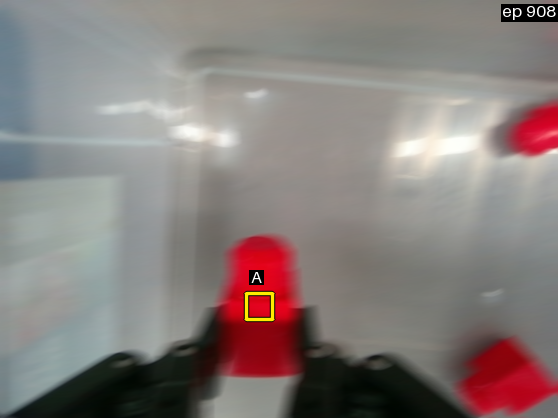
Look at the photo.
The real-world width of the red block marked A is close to 0.030 meters.
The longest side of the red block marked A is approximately 0.060 meters.
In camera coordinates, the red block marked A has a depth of 0.135 meters.
